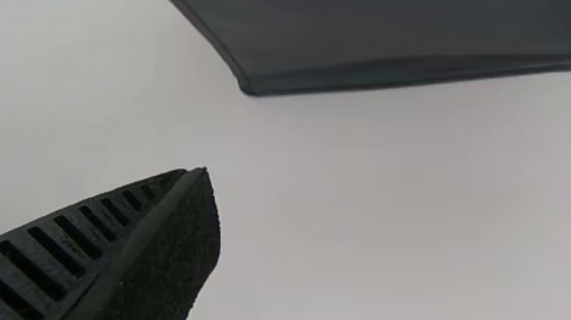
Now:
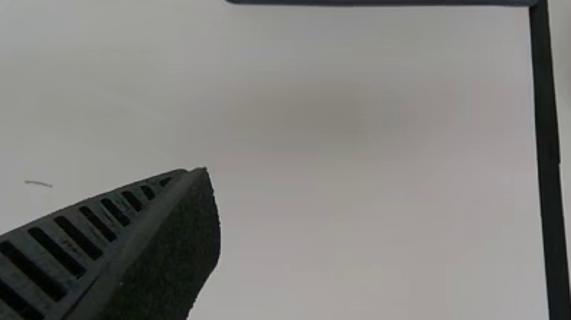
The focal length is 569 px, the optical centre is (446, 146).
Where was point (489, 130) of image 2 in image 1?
[566, 236]
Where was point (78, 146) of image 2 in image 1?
hidden
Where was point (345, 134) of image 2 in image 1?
[401, 255]
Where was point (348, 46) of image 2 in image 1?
[392, 142]
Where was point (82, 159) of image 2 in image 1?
hidden
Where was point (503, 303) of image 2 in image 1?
out of view
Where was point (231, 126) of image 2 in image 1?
[271, 255]
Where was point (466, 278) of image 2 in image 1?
out of view
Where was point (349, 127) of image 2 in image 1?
[405, 246]
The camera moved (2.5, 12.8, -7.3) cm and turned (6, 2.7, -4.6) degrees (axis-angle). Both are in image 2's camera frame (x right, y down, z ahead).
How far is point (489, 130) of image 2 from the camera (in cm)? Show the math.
In image 1: (566, 236)
Lens distortion: small
Without the rotation = (566, 236) rotated by (-6, -2.7, 4.6) degrees = (531, 306)
Parallax in y = 306 - 130 = 176 px
Pixels from centre = 306 - 146 = 160 px
Depth = (focal length * move down - pixels from centre * move ahead) / parallax = (569 * 12.8 - 160 * (-7.3)) / 176 = (7283.2 - (-1168)) / 176 = 8451.2 / 176 = 48.0 cm
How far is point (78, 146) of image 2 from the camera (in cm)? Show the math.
In image 1: hidden, so can't triangulate
Estimated depth: about 45.9 cm
